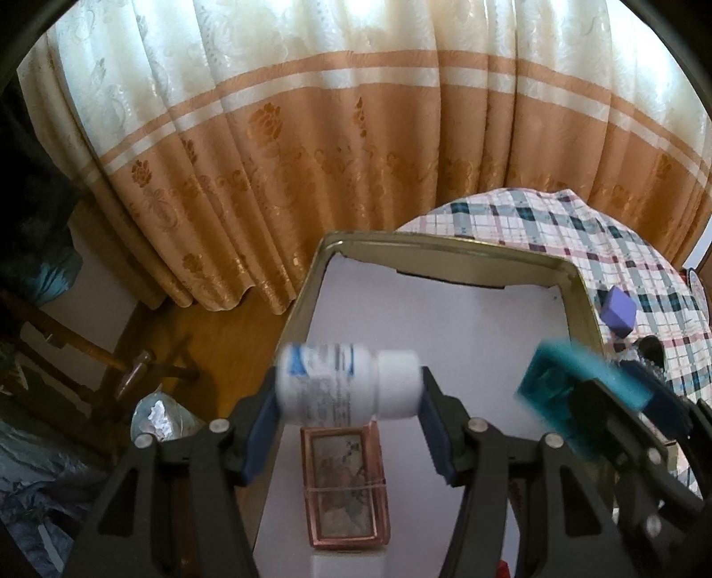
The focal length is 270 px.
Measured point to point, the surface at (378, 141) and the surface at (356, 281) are 15.3 in apart.
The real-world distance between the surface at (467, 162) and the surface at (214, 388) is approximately 38.0 in.
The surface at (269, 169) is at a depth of 19.1 in.
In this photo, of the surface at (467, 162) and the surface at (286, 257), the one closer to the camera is the surface at (467, 162).
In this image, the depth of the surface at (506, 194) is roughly 10.8 in.
